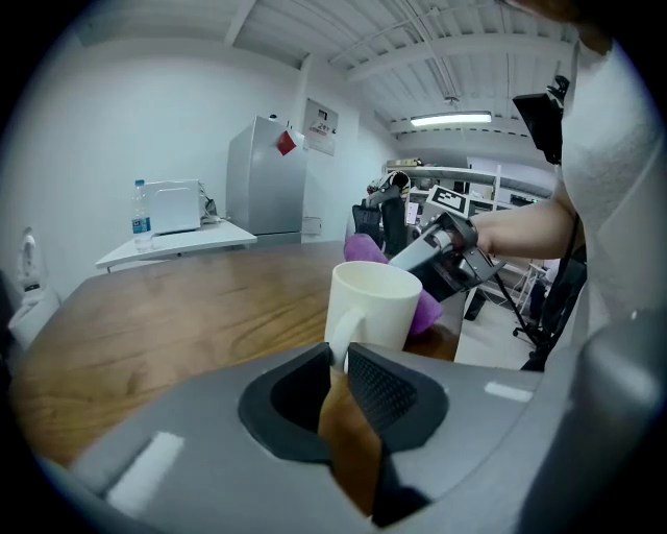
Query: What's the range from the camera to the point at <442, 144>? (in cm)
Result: The depth is 243 centimeters.
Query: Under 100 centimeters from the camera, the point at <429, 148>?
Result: No.
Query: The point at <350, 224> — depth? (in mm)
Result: I'd estimate 2539 millimeters.
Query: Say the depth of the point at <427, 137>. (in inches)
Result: Looks like 101 inches.
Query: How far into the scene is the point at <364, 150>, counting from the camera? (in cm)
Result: Looks like 228 centimeters.
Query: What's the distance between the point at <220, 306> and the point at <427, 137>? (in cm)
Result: approx 432 centimeters
